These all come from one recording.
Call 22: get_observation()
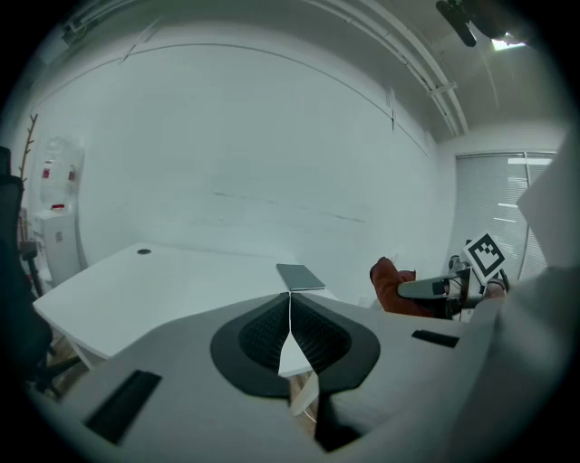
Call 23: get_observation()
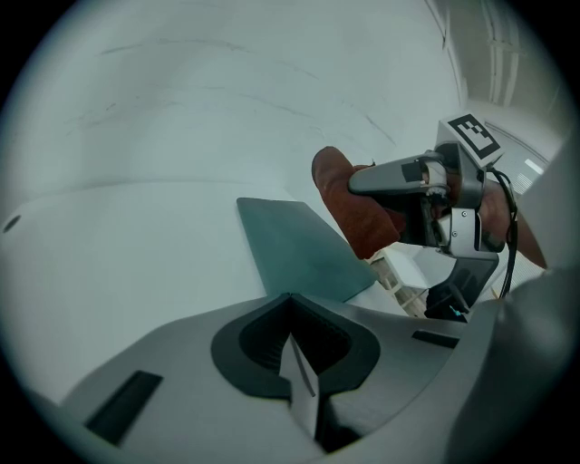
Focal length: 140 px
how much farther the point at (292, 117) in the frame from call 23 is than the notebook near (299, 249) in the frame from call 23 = 4.2 inches
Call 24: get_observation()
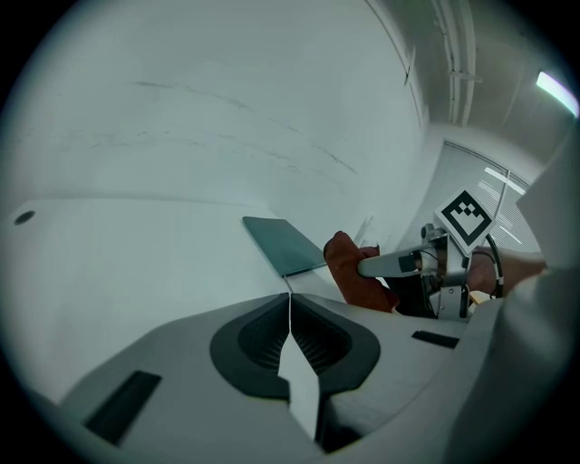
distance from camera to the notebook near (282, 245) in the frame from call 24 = 12.3 inches
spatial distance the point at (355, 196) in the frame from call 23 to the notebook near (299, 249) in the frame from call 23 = 3.7 inches
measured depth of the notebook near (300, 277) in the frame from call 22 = 22.8 inches
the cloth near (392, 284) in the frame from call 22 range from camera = 7.9 inches
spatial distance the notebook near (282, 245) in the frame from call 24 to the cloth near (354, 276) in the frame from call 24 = 6.9 inches
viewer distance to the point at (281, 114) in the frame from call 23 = 10.6 inches
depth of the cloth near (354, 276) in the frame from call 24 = 7.3 inches
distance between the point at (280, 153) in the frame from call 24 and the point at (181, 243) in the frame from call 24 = 16.7 inches
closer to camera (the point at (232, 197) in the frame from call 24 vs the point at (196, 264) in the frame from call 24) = the point at (196, 264) in the frame from call 24
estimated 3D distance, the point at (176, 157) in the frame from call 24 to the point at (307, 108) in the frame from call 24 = 18.5 inches
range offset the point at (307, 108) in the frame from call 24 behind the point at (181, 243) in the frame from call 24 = 7.5 inches
